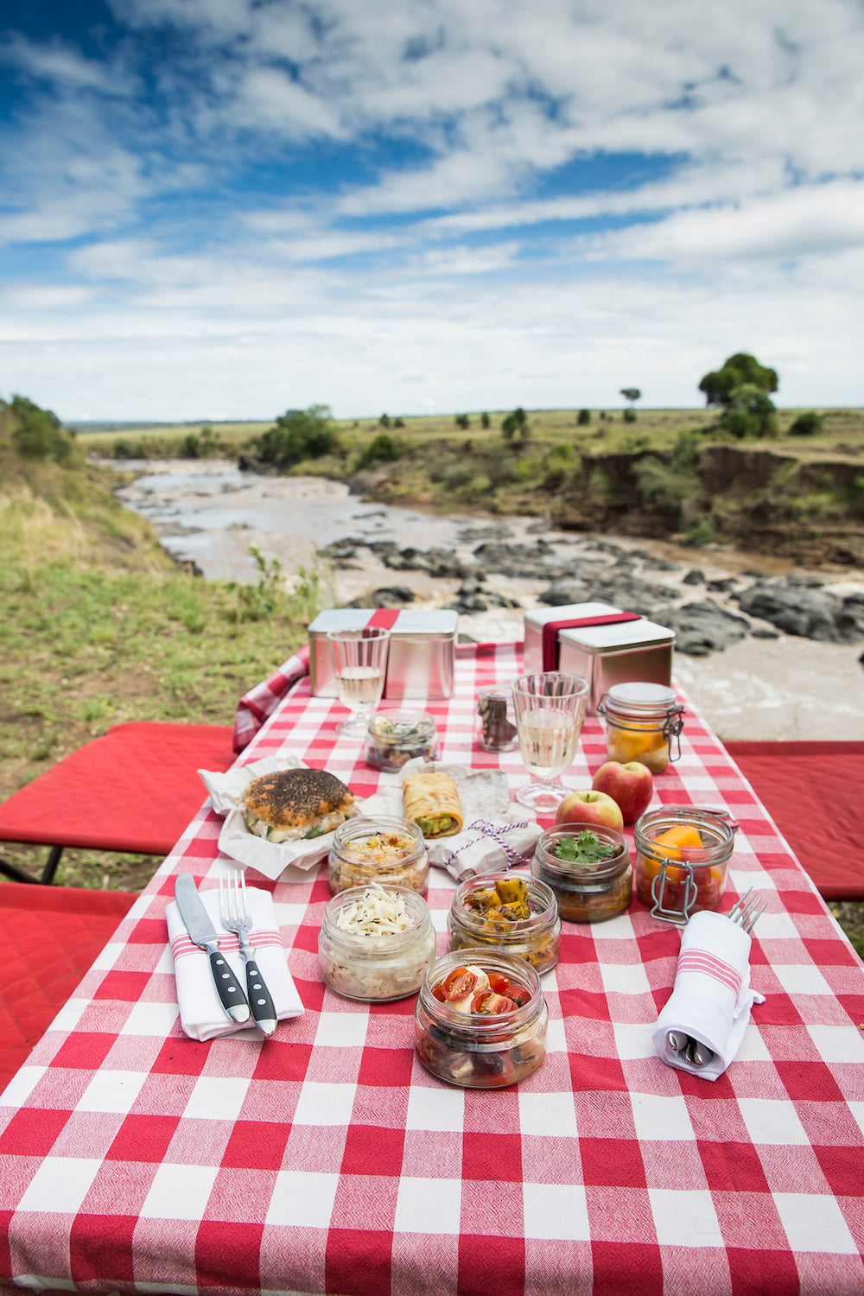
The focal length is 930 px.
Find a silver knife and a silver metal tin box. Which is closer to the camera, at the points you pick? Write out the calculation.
Silver knife: at (210, 945), depth ≈ 79.6 cm
Silver metal tin box: at (602, 648), depth ≈ 131.5 cm
Depths: 79.6 < 131.5
Closer: silver knife
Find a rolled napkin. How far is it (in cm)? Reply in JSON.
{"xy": [708, 993], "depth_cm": 70.0}
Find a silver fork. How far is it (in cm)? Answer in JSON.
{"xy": [243, 928], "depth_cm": 81.9}
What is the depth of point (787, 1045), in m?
0.705
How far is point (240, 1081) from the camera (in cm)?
68.3
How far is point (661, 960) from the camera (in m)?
0.794
